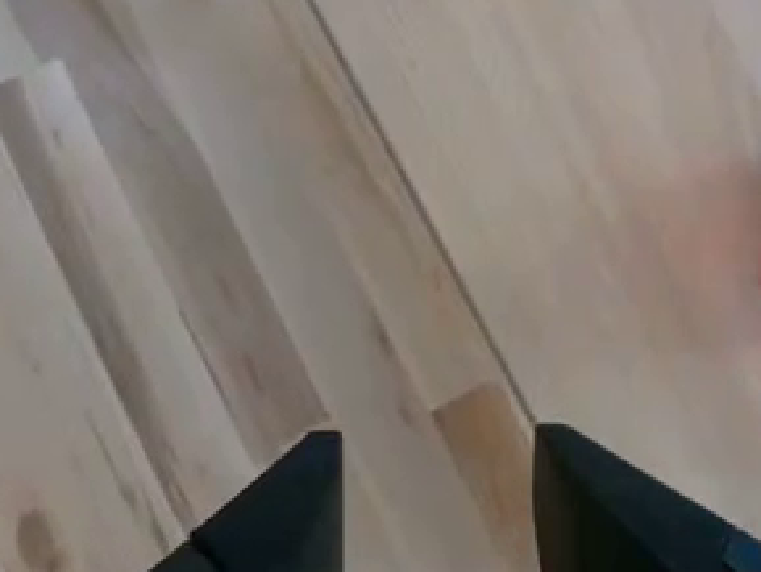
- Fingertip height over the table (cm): 31.0
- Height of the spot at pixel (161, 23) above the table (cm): 0.0
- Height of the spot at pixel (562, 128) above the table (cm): 14.7
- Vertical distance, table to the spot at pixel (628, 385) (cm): 14.6
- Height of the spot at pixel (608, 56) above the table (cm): 14.7
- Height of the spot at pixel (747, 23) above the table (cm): 14.7
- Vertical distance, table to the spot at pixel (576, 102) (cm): 14.7
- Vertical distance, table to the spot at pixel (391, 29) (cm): 14.6
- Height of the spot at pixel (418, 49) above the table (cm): 14.6
